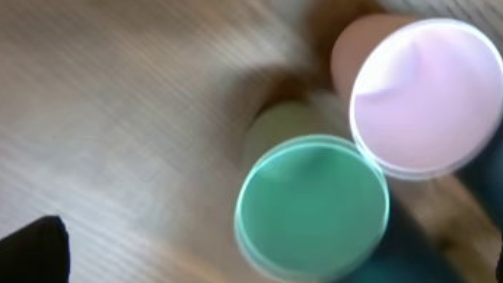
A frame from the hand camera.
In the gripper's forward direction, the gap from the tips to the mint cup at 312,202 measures 0.14m.
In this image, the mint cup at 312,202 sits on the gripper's right.
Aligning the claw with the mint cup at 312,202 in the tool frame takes 0.01m to the right and 0.11m down.
